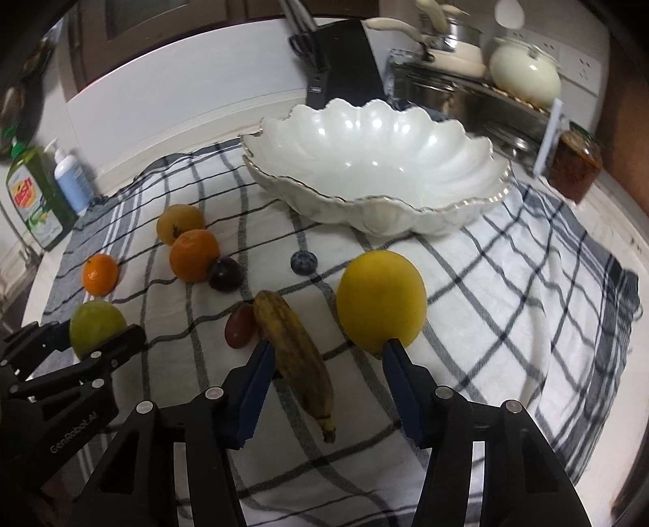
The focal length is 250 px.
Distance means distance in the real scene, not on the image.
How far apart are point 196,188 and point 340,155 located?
203mm

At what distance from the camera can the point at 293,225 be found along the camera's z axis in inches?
9.19

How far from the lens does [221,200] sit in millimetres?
272

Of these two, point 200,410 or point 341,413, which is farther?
point 341,413

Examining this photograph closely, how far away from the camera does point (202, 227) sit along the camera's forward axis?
21.4cm

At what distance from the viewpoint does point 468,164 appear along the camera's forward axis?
0.819 ft

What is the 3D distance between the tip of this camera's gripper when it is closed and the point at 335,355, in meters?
0.029

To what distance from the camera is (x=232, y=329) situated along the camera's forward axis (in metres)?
0.153

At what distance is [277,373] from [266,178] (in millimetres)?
144

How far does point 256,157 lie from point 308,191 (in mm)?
111

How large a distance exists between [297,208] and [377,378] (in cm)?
13.6

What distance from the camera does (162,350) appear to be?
0.158 meters

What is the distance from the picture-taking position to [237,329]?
0.502 feet

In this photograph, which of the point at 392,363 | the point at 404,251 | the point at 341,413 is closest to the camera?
the point at 392,363

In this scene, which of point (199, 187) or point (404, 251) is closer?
point (404, 251)

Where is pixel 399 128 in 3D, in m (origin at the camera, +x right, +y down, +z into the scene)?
(0.104, -0.219, 0.306)

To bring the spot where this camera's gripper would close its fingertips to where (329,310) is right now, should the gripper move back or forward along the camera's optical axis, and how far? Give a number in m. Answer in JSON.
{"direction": "forward", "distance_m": 0.047}

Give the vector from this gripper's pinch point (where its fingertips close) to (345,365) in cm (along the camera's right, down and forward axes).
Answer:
(1.0, 1.8, 2.2)

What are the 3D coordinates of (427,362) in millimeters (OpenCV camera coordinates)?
(65, 54, 149)

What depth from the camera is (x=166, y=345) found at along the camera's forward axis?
160 millimetres

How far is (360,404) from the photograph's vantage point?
0.444 ft

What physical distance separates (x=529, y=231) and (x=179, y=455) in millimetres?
392

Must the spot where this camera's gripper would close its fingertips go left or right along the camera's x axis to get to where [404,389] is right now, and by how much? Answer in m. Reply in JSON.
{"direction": "right", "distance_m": 0.025}

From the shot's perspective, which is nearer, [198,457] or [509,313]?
[198,457]

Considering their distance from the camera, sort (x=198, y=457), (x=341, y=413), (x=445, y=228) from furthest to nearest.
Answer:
(x=445, y=228) → (x=341, y=413) → (x=198, y=457)

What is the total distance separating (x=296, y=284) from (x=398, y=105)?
0.444 meters

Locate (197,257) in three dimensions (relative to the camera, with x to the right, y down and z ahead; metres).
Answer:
(-0.103, -0.017, 0.178)
